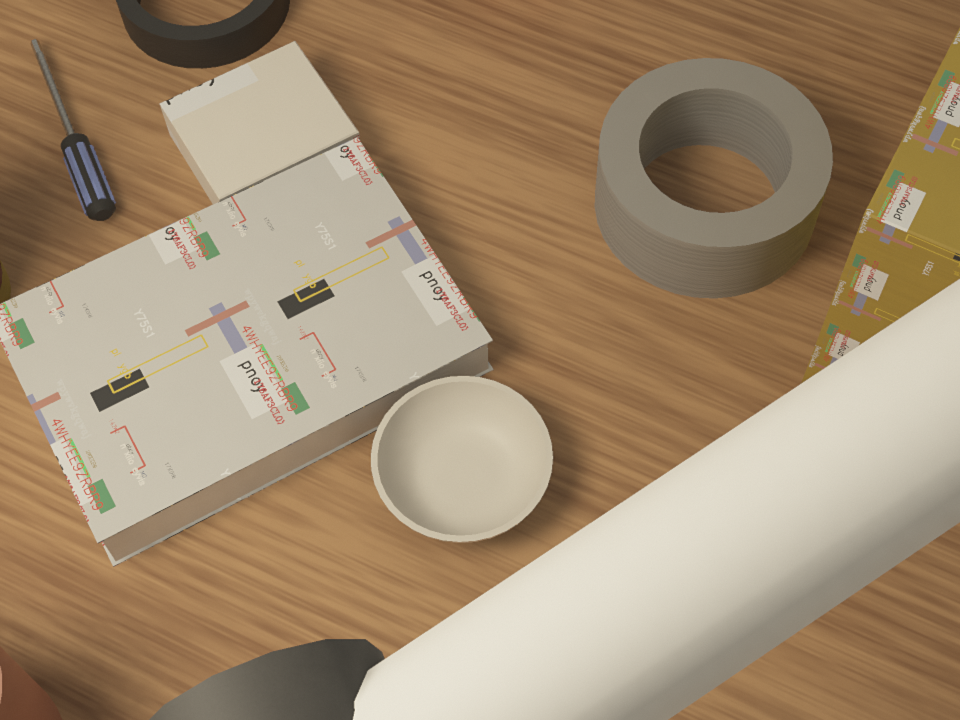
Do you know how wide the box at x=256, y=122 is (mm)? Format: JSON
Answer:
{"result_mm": 84}
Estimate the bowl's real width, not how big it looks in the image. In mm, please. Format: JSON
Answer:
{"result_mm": 83}
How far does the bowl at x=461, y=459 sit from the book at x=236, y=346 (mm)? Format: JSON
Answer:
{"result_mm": 120}
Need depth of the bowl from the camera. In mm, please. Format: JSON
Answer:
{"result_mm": 710}
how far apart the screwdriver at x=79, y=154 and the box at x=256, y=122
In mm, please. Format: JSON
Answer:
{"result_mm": 96}
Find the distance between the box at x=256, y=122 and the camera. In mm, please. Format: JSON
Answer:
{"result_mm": 776}
